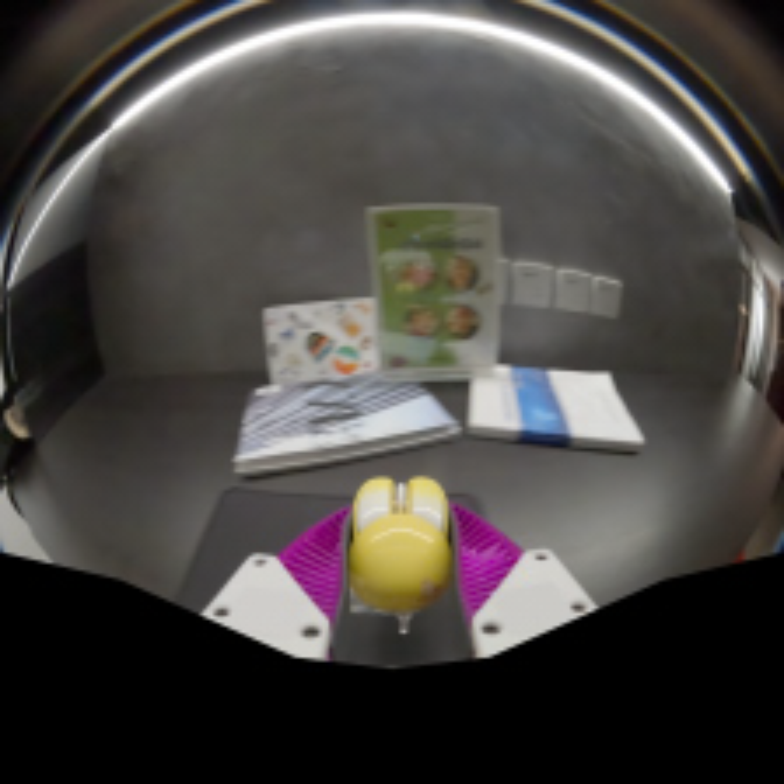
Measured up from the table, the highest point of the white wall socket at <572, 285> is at 0.229 m.
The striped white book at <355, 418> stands 0.023 m high.
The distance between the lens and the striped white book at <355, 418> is 0.454 m.
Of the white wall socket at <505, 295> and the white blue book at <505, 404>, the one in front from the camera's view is the white blue book.
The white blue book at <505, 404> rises 0.033 m from the table.
